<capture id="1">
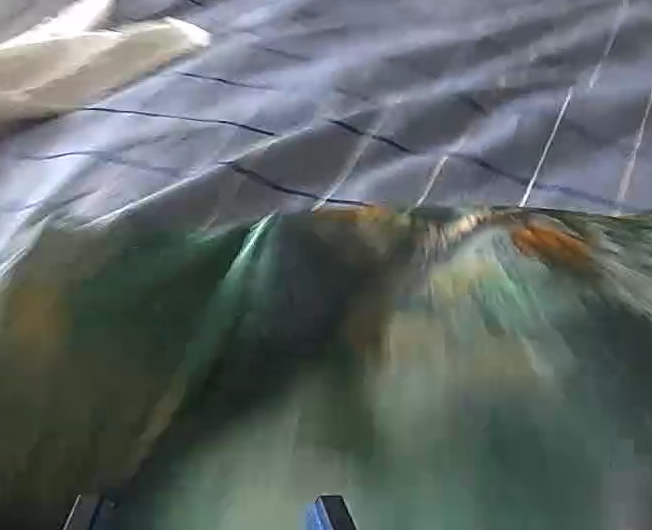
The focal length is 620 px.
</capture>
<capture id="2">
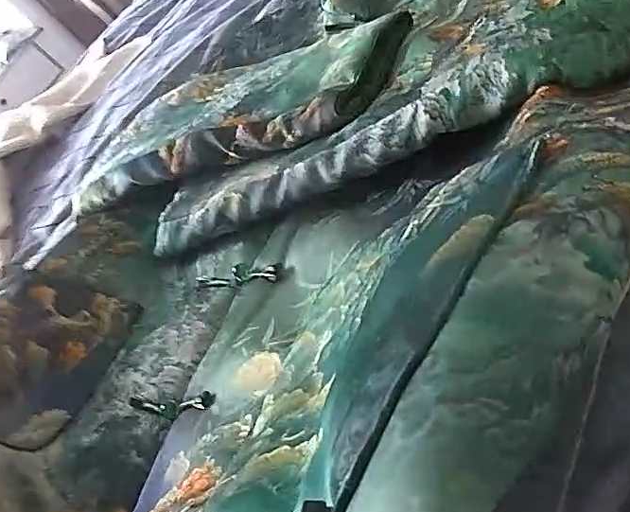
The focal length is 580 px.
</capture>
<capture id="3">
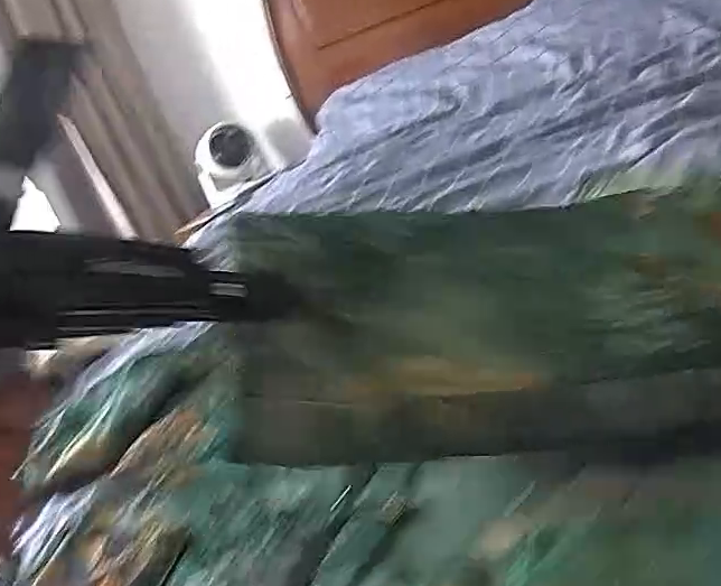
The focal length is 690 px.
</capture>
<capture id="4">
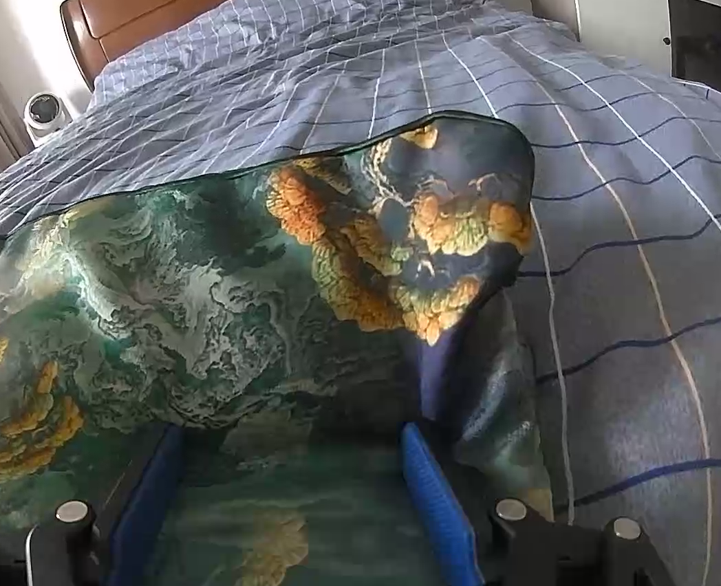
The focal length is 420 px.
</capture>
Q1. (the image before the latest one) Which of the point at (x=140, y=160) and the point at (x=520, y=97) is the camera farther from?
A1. the point at (x=140, y=160)

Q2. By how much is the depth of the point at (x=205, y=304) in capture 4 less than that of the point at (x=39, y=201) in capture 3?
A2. 85 inches

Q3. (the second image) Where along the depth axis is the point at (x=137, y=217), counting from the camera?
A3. 19 inches

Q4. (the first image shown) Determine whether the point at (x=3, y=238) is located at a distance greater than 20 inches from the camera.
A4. no

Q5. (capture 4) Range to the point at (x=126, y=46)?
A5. 53 inches

